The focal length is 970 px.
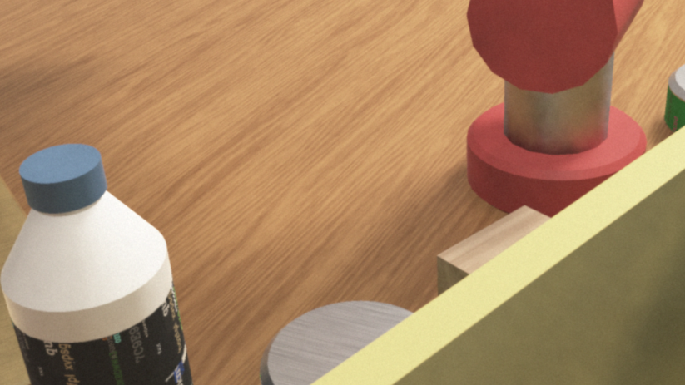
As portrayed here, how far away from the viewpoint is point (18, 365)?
1.550 feet

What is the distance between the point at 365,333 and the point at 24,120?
408mm

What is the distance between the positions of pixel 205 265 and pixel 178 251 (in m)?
0.02

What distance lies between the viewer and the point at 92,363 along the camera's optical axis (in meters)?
0.37

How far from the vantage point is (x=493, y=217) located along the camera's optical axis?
57.9 cm

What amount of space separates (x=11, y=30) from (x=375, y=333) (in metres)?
0.61

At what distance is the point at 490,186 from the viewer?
57.7cm

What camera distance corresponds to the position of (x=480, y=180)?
1.917 feet

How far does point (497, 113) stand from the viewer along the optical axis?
61.7cm

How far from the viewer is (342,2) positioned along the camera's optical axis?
91.0 centimetres

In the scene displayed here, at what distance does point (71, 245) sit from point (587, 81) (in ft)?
0.96

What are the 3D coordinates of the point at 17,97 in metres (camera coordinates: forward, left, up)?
(0.774, 0.260, 0.076)

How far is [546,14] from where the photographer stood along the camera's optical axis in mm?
511

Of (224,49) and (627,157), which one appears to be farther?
(224,49)

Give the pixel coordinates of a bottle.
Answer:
[91,287]

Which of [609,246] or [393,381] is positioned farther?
[609,246]

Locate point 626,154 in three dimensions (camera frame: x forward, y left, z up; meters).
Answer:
(0.562, -0.164, 0.022)
